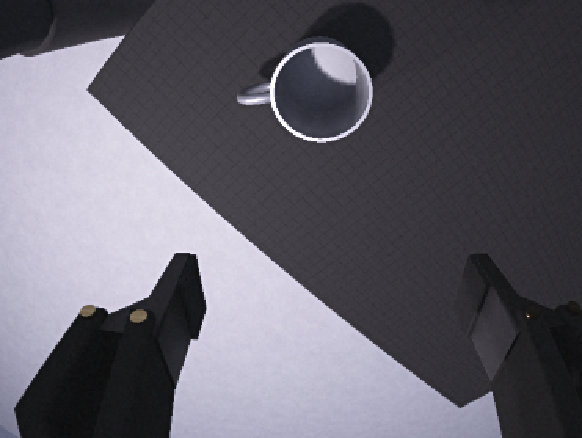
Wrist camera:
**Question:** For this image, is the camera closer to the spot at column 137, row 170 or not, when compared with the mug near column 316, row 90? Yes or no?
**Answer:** No

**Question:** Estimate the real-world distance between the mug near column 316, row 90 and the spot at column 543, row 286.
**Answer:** Approximately 472 mm

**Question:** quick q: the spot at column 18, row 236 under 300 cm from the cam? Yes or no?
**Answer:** Yes

